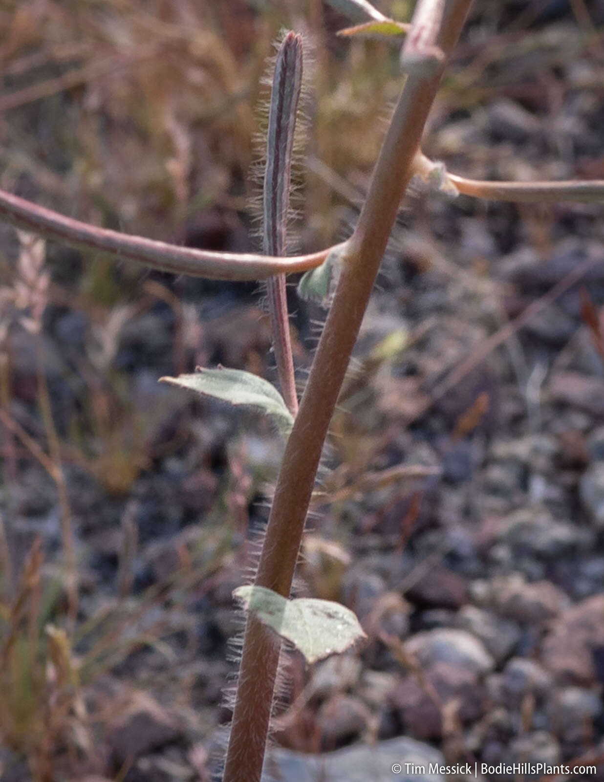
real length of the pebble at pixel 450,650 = 1.2 cm.
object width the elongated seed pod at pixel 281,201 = 0.2 cm.
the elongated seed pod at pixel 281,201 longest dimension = 3.2 cm.
